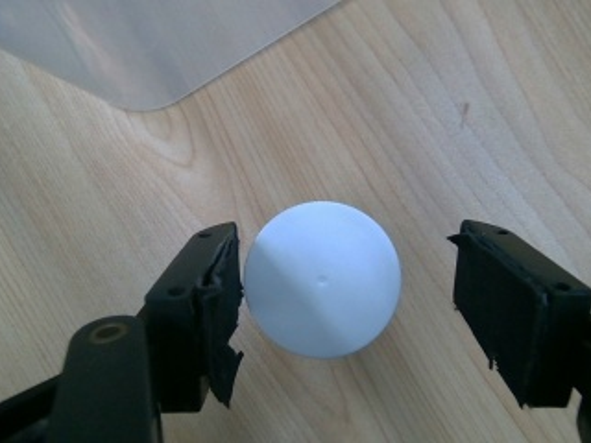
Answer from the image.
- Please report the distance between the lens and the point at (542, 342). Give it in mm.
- Roughly 66 mm
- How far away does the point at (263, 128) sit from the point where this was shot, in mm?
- Roughly 154 mm
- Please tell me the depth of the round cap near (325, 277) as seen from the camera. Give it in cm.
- Roughly 9.9 cm
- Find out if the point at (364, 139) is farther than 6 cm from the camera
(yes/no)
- Yes
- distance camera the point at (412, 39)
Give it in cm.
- Roughly 15.1 cm
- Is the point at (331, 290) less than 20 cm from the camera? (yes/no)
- Yes
